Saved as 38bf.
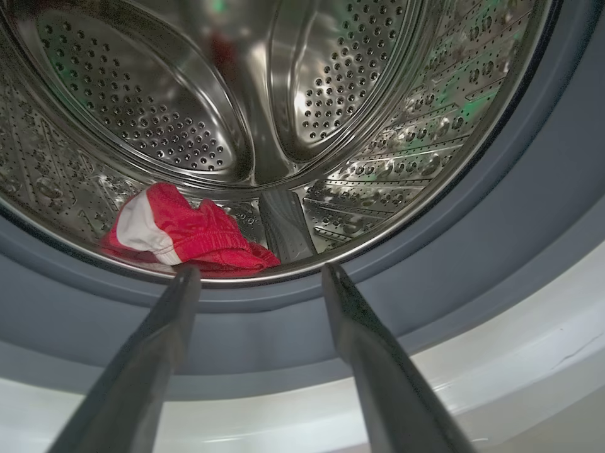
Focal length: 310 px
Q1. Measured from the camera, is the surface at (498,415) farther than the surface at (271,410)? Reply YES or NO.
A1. YES

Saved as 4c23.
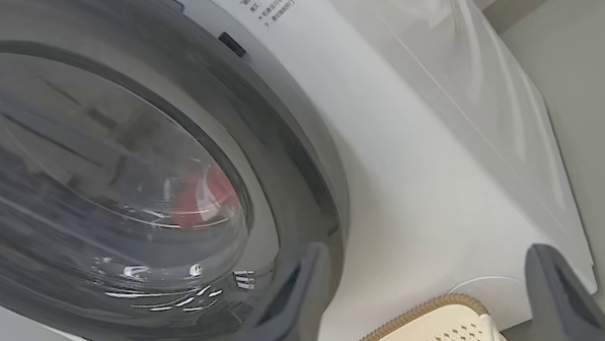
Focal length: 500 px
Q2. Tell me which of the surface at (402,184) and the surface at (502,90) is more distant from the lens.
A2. surface at (502,90)

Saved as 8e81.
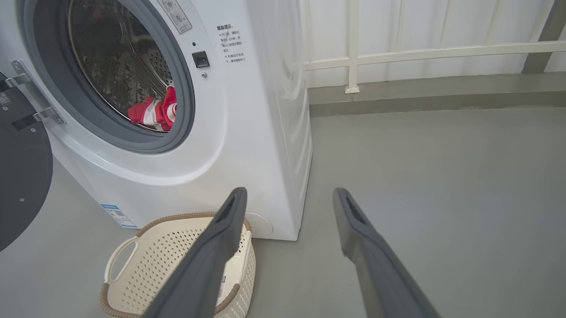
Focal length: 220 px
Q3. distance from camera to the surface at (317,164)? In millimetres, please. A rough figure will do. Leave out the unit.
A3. 780

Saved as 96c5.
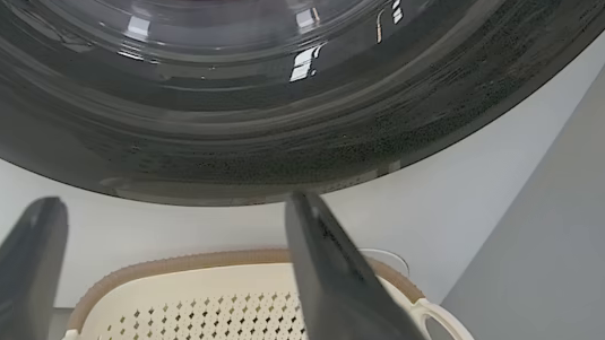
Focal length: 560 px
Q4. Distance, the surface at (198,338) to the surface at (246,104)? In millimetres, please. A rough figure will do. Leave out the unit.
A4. 251

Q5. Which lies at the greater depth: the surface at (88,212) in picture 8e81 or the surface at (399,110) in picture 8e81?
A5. surface at (399,110) in picture 8e81

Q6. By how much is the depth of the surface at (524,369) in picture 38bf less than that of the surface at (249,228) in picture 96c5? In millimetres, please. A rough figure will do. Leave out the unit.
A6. 283

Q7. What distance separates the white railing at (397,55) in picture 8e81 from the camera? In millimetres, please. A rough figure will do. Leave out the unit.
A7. 955

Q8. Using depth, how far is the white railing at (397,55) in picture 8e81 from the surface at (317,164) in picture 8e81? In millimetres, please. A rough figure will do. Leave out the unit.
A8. 646

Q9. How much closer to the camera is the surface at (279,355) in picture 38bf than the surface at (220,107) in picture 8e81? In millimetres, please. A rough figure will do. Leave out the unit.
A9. 184

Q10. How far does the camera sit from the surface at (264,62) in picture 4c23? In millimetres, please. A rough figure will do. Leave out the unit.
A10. 382

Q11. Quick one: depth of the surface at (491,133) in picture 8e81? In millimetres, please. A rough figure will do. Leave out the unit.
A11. 748

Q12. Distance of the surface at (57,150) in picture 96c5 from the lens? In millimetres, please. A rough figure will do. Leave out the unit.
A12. 317

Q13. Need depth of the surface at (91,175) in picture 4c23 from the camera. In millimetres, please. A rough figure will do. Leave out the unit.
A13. 580

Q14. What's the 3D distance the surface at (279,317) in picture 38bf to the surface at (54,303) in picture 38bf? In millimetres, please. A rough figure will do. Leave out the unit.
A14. 122

